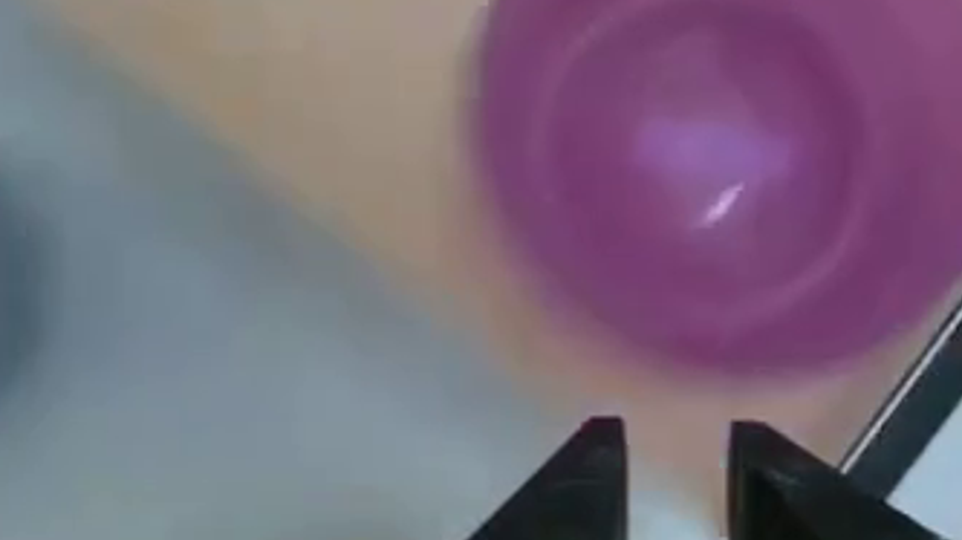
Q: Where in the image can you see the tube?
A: This photo doesn't show any tube.
